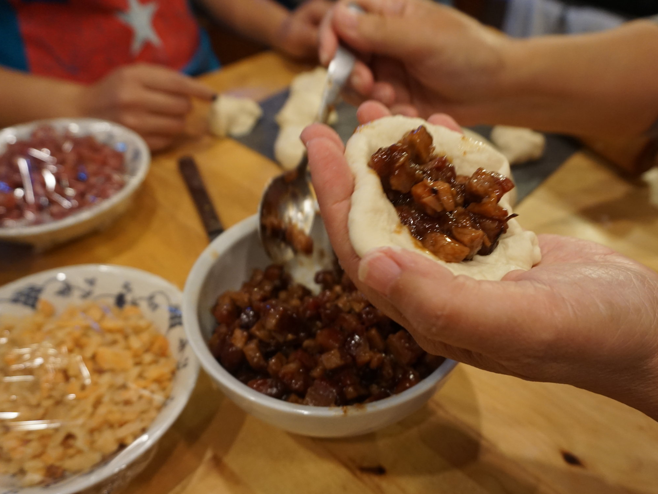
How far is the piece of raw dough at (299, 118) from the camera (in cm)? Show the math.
Edge pixels: (321, 67), (283, 168)
Actual size: about 11.2 cm
Apparent size = sqrt((321 - 283)^2 + (168 - 67)^2) = 108 px
Focal length: about 580 px
Distance from the camera = focal length * actual size / apparent size = 580 * 11.2 / 108 = 60.1 cm
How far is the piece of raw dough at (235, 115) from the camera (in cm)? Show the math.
Edge pixels: (208, 115), (261, 115)
Actual size: about 5.4 cm
Apparent size = 261 - 208 = 53 px
Distance from the camera = focal length * actual size / apparent size = 580 * 5.4 / 53 = 59.1 cm
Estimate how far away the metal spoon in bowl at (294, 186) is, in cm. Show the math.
Edge pixels: (337, 49), (289, 261)
Actual size: about 14.9 cm
Apparent size = sqrt((337 - 289)^2 + (261 - 49)^2) = 217 px
Distance from the camera = focal length * actual size / apparent size = 580 * 14.9 / 217 = 39.8 cm
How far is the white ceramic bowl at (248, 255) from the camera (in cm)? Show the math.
Edge pixels: (198, 256), (413, 413)
Actual size: about 13.8 cm
Apparent size = sqrt((413 - 198)^2 + (413 - 256)^2) = 266 px
Distance from the camera = focal length * actual size / apparent size = 580 * 13.8 / 266 = 30.1 cm
